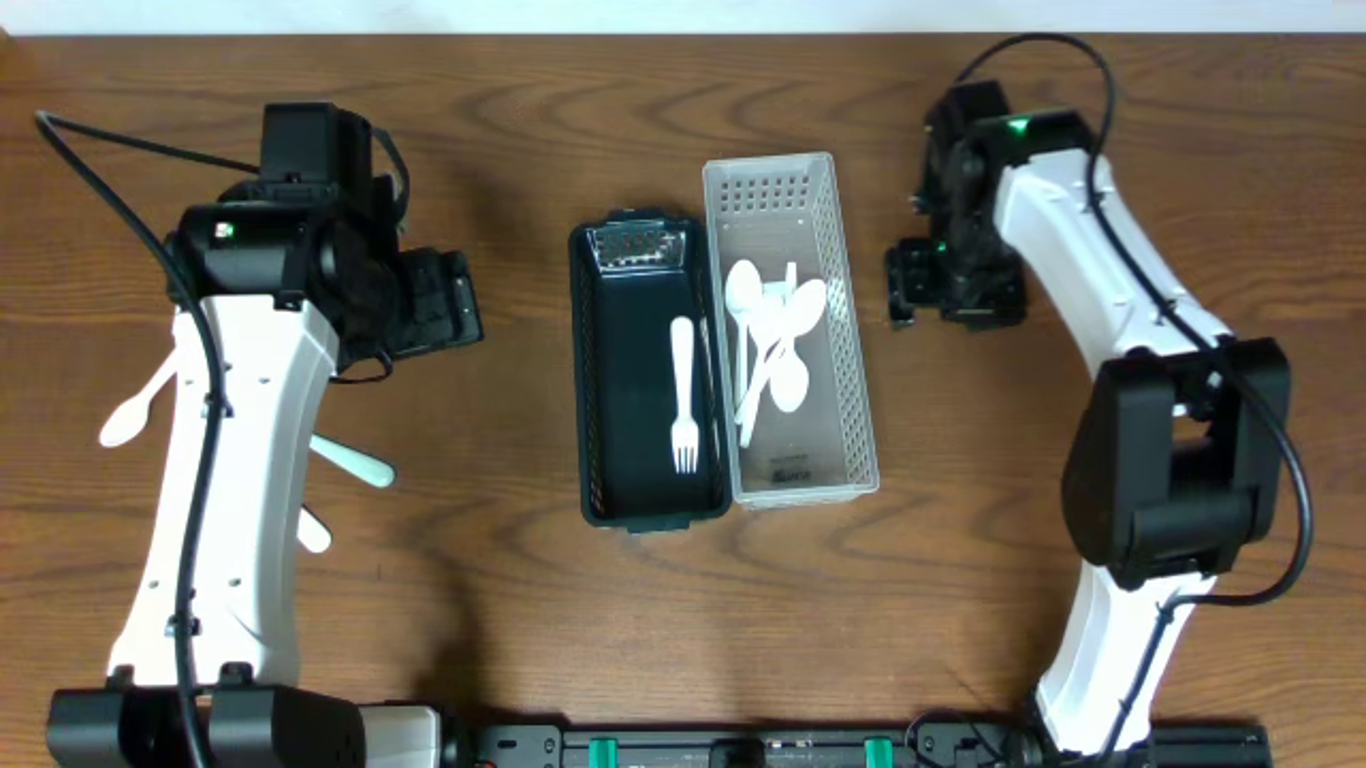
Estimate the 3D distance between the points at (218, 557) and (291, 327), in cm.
11.0
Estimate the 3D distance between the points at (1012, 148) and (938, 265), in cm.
16.6
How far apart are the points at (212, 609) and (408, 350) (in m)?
0.277
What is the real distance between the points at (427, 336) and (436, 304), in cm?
2.2
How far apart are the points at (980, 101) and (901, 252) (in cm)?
14.1
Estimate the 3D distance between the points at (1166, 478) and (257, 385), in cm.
45.0
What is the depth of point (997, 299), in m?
0.799
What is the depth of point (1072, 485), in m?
0.555
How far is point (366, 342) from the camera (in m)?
0.619
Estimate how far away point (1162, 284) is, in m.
0.538
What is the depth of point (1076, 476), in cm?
54.7
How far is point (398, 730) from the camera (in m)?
0.625
